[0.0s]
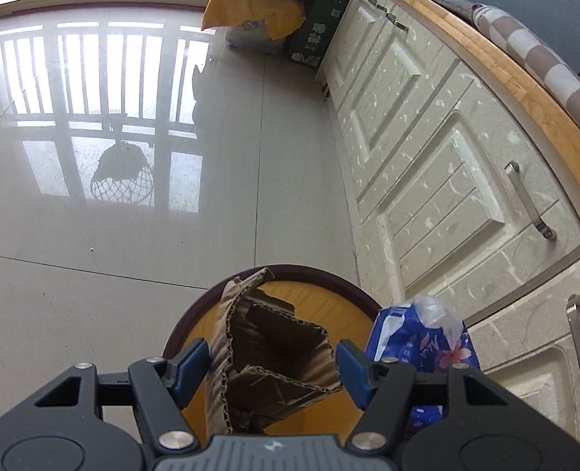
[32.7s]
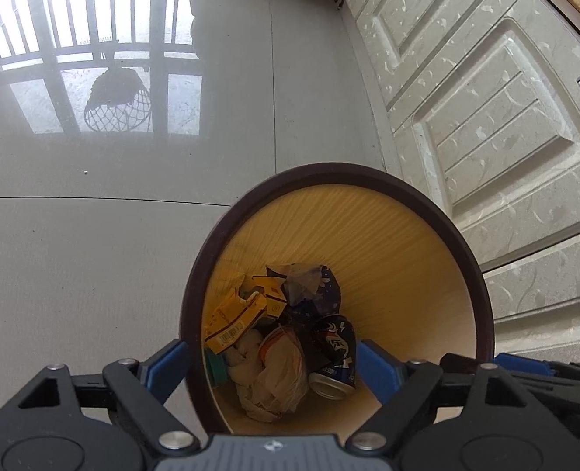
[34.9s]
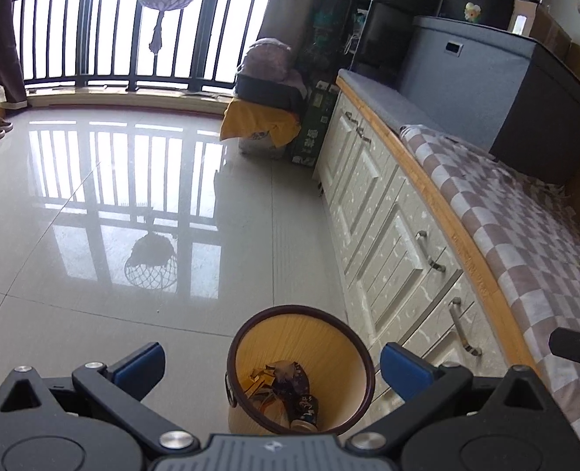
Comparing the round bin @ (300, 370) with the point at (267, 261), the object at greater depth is the point at (267, 261).
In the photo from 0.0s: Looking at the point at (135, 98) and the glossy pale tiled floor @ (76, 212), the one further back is the point at (135, 98).
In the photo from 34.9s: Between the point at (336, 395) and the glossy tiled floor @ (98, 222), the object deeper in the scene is the glossy tiled floor @ (98, 222).
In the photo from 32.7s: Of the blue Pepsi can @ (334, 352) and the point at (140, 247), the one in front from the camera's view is the blue Pepsi can @ (334, 352).
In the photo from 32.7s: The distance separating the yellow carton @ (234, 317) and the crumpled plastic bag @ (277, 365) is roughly 3 inches.
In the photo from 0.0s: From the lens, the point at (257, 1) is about 37 inches away.
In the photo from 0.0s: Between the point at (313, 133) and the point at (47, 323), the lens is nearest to the point at (47, 323).
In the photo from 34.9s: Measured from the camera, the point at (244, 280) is 38 inches away.
